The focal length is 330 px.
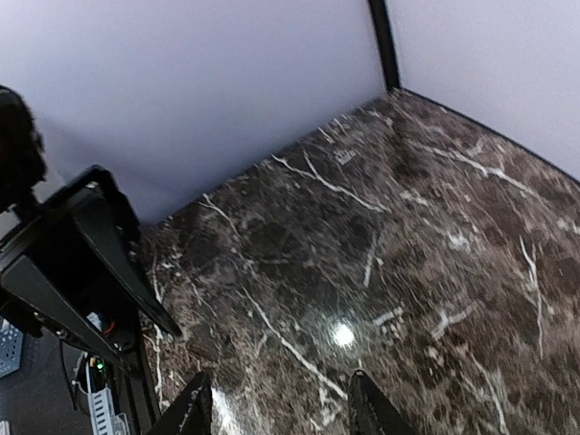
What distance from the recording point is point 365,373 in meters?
0.332

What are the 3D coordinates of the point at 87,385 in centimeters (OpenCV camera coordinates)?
(-32.1, 26.9, 40.7)

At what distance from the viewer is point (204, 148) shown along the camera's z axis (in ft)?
2.131

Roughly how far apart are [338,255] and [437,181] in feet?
0.670

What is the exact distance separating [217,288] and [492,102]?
1.937 feet

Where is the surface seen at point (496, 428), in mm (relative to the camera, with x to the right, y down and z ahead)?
(212, 213, 241)

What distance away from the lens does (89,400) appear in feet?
1.269

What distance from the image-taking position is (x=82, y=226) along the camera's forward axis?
0.446ft

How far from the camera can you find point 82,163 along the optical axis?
54.2cm

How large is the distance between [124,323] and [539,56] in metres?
0.791

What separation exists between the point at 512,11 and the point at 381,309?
1.625 ft

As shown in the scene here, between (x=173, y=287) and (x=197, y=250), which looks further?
(x=197, y=250)

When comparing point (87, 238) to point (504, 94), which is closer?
point (87, 238)

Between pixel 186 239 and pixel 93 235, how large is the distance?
452mm

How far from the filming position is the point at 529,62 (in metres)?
0.391

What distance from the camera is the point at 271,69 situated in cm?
62.4

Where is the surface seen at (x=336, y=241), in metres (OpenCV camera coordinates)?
(0.067, 0.035, 0.472)

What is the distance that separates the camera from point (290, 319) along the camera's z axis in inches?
16.07

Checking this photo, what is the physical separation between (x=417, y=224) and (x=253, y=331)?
271 millimetres

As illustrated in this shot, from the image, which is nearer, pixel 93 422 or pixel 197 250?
pixel 93 422

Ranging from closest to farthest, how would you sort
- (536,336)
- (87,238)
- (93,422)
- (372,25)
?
(87,238) → (536,336) → (93,422) → (372,25)

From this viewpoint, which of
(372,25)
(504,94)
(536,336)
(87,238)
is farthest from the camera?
(372,25)

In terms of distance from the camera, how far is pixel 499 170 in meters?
0.461
